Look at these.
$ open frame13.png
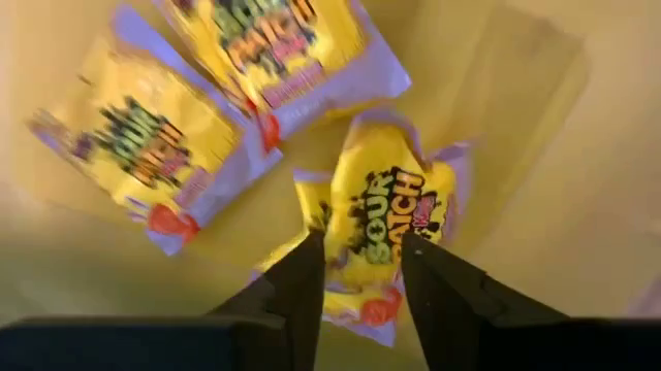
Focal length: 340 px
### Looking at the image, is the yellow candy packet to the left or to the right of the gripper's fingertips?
left

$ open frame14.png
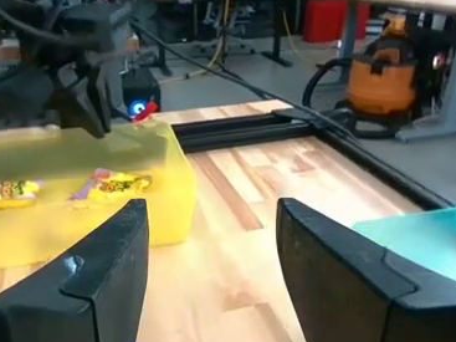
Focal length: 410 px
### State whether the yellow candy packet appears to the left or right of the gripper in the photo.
left

